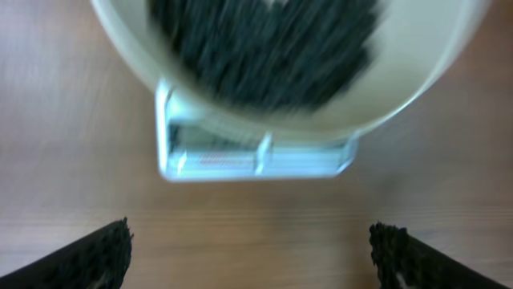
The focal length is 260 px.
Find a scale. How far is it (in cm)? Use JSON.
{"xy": [200, 156], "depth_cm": 19.0}
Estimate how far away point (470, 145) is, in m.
0.25
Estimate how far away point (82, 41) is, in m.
0.18
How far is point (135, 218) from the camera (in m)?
0.21
